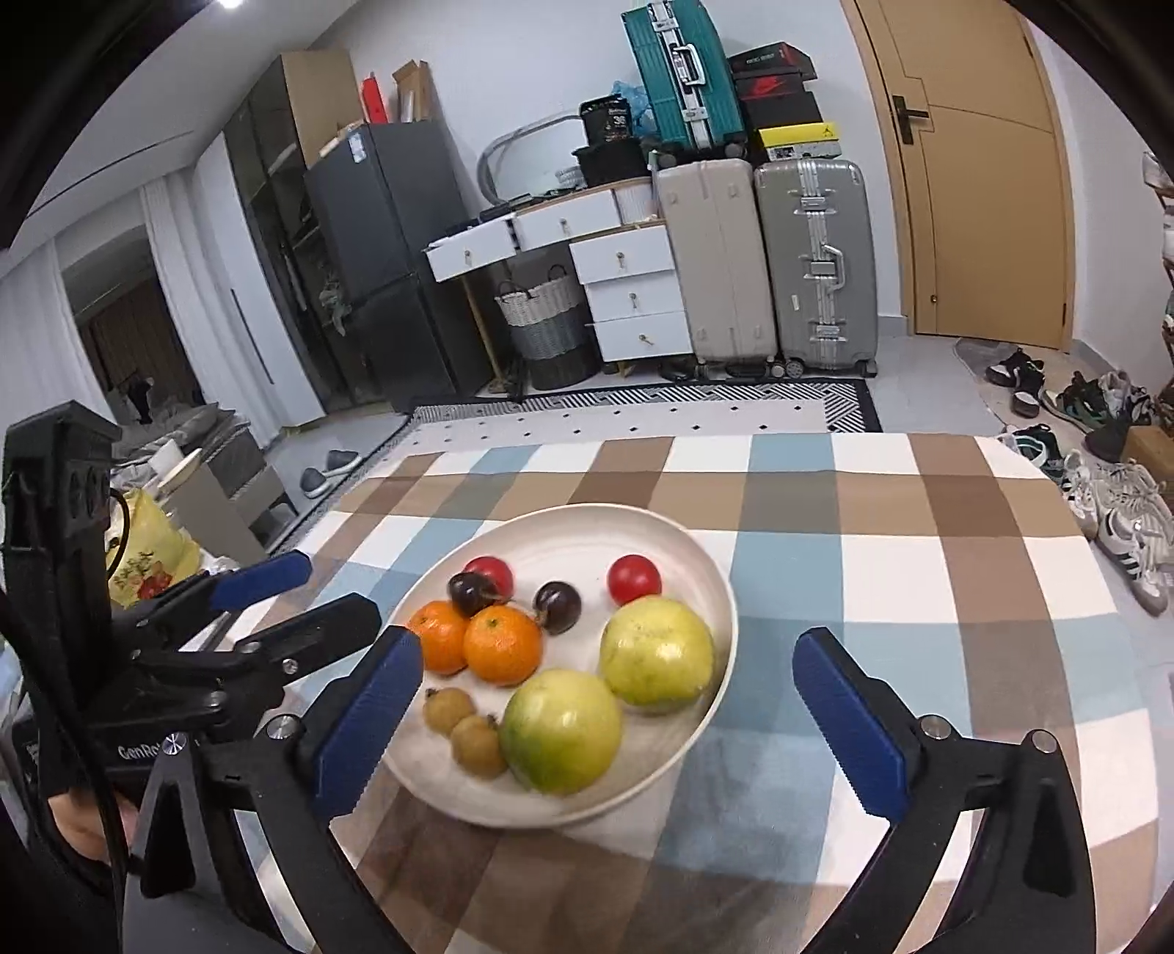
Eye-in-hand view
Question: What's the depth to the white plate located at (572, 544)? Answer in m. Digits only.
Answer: 0.288

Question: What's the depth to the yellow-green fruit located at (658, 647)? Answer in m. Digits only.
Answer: 0.166

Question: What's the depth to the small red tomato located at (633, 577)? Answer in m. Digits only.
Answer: 0.229

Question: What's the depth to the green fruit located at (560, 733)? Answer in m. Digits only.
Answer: 0.146

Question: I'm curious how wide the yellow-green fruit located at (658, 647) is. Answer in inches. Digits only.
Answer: 1.8

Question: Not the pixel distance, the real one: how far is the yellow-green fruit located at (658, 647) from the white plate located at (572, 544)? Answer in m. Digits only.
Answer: 0.133

